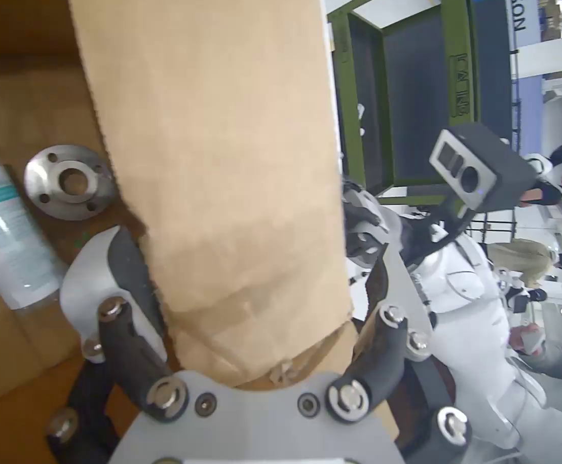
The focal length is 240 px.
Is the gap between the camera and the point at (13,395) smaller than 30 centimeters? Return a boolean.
True
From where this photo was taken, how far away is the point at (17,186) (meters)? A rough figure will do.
~0.14 meters.
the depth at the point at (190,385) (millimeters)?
~60 millimeters.
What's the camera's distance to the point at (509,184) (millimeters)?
~160 millimeters.
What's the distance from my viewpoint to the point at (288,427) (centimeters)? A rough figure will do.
~5 centimeters.
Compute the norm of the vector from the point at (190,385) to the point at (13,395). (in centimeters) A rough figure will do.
~19 centimeters.
